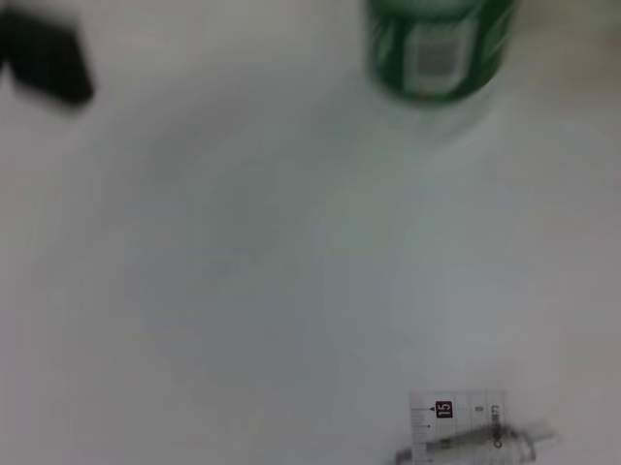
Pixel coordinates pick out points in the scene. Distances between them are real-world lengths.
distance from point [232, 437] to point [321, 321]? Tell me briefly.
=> About 2.3in.
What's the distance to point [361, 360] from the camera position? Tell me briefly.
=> Approximately 9.6in.
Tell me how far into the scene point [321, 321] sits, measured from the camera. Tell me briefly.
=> Around 10.0in.
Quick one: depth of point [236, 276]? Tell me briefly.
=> Somewhere near 10.5in.
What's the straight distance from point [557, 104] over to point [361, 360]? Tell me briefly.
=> Straight line: 5.9in.
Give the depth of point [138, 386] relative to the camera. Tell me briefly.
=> Point [138, 386] sits about 10.1in away.
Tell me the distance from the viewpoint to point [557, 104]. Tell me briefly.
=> Estimated at 10.8in.
